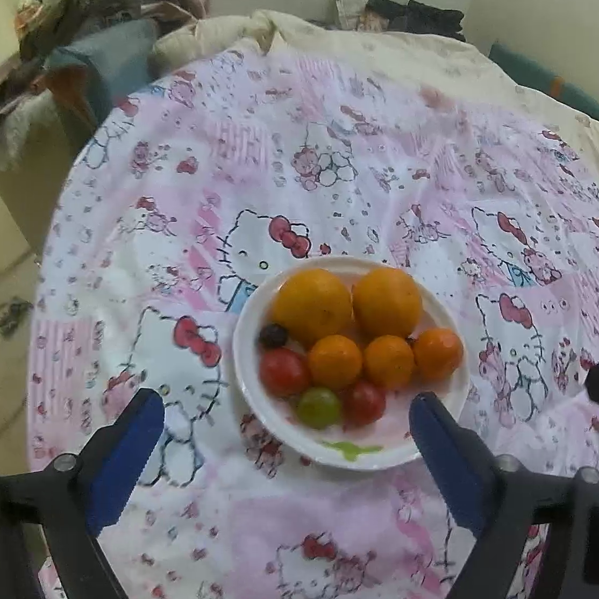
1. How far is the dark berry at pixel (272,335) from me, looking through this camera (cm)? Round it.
25 centimetres
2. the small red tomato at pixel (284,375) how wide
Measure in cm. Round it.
4 centimetres
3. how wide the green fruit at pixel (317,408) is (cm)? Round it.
3 centimetres
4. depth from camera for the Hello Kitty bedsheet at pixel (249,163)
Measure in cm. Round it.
40 centimetres
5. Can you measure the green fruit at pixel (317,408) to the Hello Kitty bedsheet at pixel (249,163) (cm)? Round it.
32 centimetres
